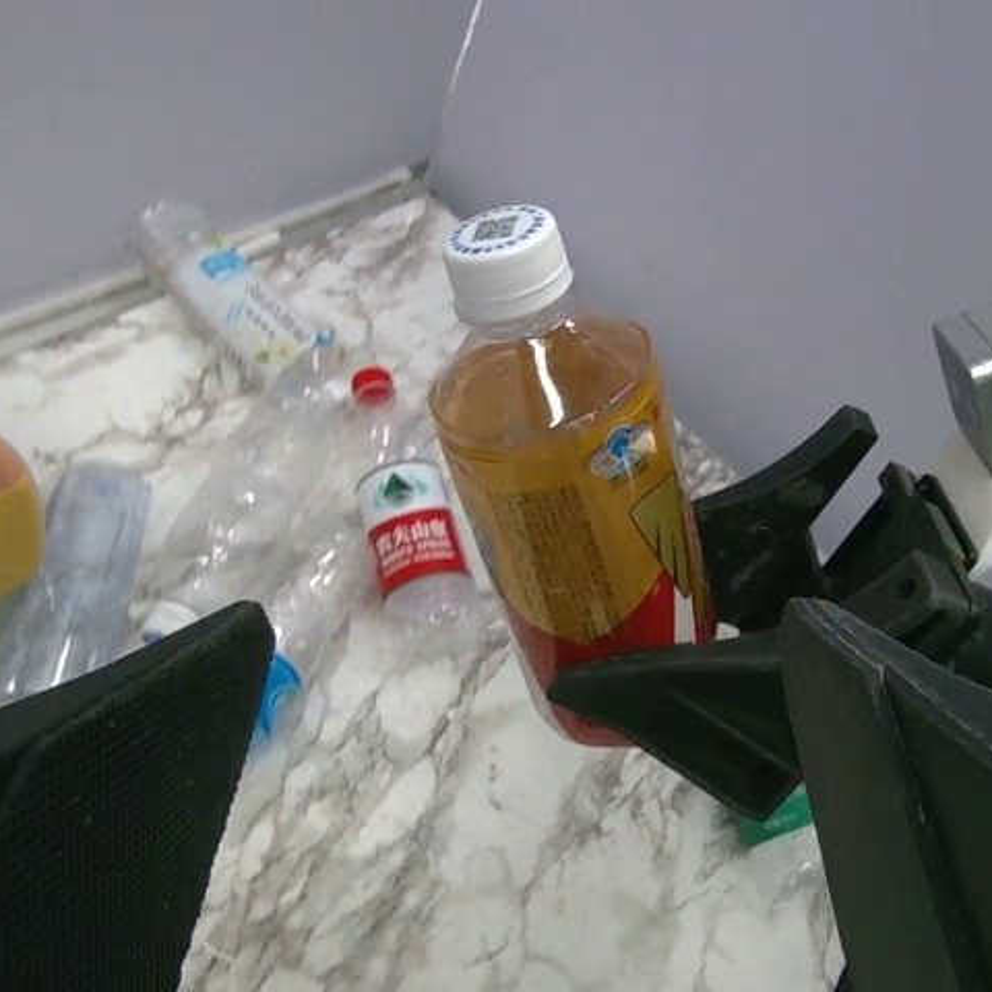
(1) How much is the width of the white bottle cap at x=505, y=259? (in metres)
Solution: 0.029
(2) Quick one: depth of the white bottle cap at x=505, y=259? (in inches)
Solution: 8.5
